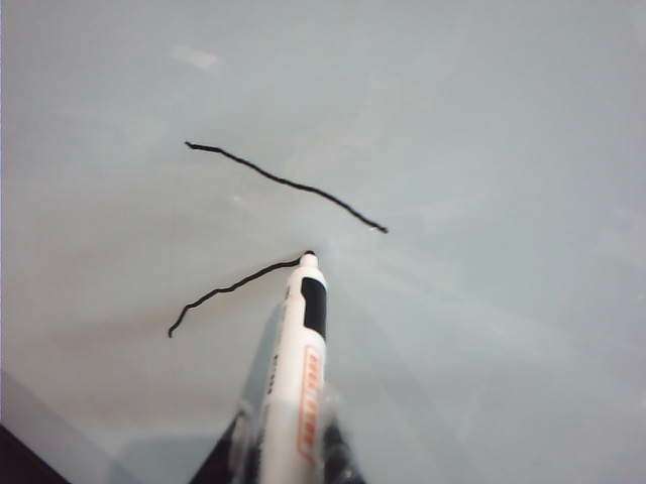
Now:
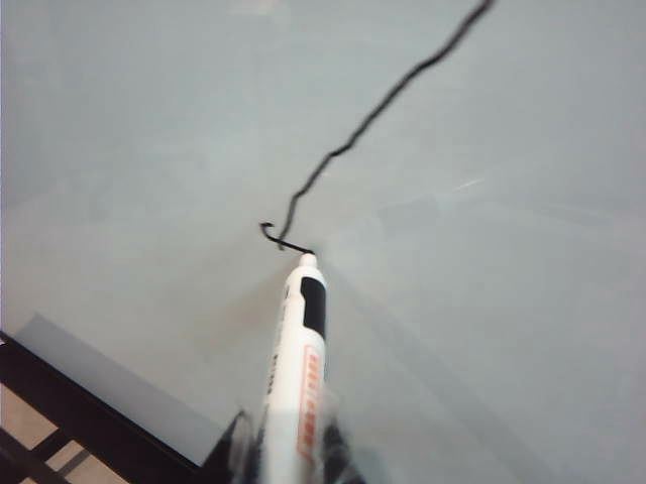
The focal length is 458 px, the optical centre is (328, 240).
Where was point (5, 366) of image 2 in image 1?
out of view
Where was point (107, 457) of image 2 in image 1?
out of view
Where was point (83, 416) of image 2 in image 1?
out of view
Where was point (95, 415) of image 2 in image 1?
out of view
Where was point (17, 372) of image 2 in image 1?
out of view
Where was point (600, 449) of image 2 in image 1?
out of view
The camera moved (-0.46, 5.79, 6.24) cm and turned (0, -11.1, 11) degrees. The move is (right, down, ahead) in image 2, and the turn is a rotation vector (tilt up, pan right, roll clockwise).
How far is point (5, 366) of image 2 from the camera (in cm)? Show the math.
In image 1: out of view, so can't triangulate
Depth ≈ 45.0 cm
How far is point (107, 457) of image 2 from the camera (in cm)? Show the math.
In image 1: out of view, so can't triangulate
Depth ≈ 38.2 cm
